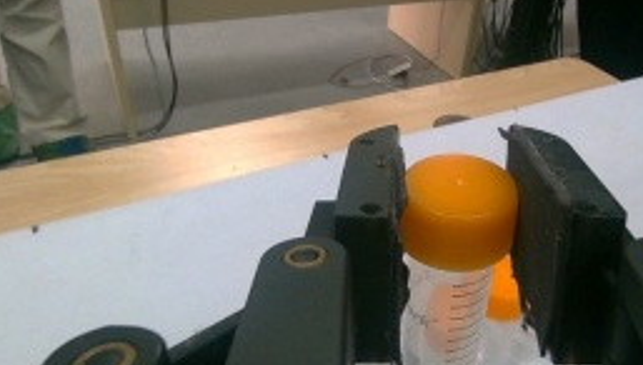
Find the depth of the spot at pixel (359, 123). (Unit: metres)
around 0.509 m

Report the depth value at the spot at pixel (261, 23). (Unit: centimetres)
around 242.4 cm

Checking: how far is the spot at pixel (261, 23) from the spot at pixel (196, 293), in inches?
around 88.2 in

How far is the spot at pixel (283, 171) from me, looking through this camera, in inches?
around 16.4 in

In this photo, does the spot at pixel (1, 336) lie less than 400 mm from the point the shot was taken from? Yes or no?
yes

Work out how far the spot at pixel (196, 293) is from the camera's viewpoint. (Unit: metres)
around 0.325 m

